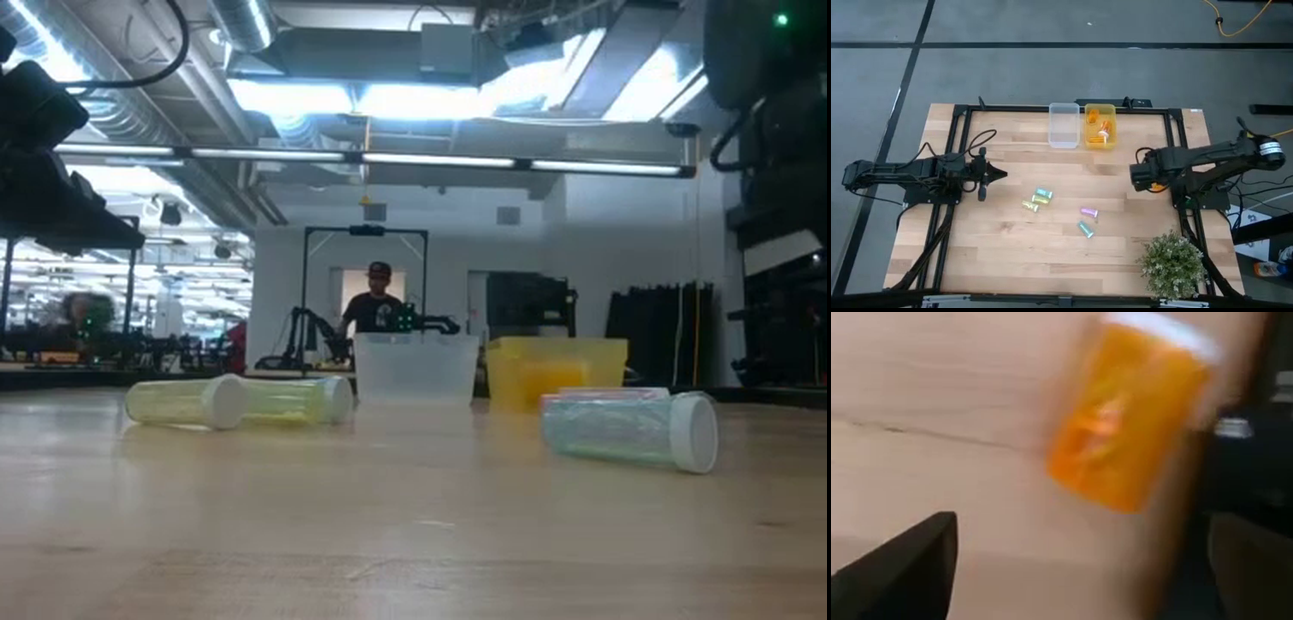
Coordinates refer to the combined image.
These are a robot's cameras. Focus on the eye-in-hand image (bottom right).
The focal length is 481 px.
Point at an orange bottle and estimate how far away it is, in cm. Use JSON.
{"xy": [1127, 406], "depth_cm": 17.0}
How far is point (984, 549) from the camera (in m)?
0.21
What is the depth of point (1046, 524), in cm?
21.3
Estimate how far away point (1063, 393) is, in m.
0.20
